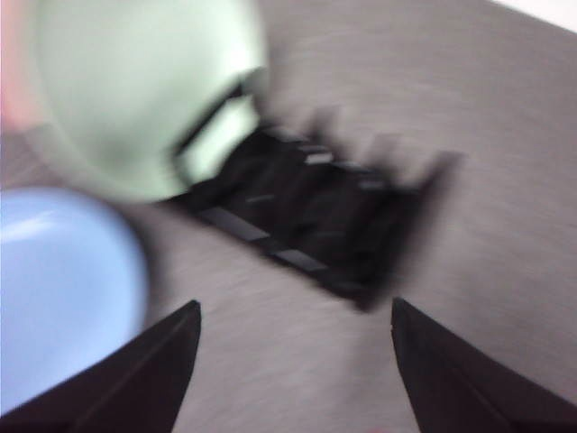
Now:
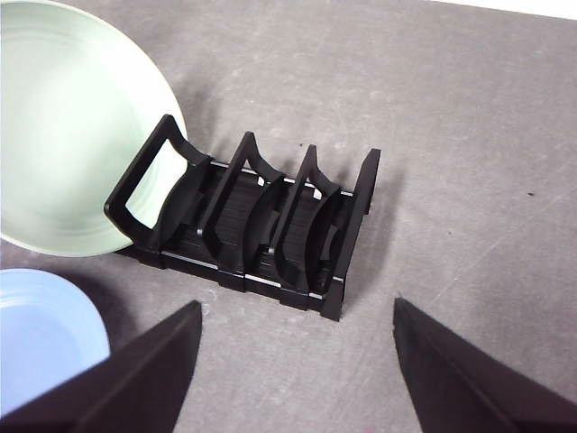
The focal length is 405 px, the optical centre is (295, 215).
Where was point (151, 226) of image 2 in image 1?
[203, 182]
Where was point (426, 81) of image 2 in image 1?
[498, 93]
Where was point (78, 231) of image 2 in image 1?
[133, 171]
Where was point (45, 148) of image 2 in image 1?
[115, 78]
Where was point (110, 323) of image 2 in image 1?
[146, 270]
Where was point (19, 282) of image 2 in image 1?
[61, 210]
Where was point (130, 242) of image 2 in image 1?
[182, 193]
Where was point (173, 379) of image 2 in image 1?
on the gripper
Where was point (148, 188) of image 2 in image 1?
[204, 142]
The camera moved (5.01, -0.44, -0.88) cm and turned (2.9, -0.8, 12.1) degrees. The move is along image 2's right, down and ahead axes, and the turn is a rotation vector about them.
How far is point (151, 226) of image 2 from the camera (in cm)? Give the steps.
In image 1: (203, 182)
Lens distortion: small
Corrected for the turn = (203, 182) rotated by (-2.9, 0.8, -12.1) degrees = (206, 222)
Parallax in x = 206 - 151 = 55 px
Pixels from centre = 206 - 295 = -89 px
Depth = (focal length * move right - pixels from centre * move ahead) / parallax = (405 * 5.01 - (-89) * (-0.88)) / 55 = (2029.05 - 78.32) / 55 = 1950.73 / 55 = 35.5 cm
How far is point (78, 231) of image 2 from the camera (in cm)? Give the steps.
In image 1: (133, 171)
Lens distortion: small
Corrected for the turn = (133, 171) rotated by (-2.9, 0.8, -12.1) degrees = (136, 226)
Parallax in x = 136 - 78 = 58 px
Pixels from centre = 136 - 295 = -159 px
Depth = (focal length * move right - pixels from centre * move ahead) / parallax = (405 * 5.01 - (-159) * (-0.88)) / 58 = (2029.05 - 139.92) / 58 = 1889.13 / 58 = 32.6 cm
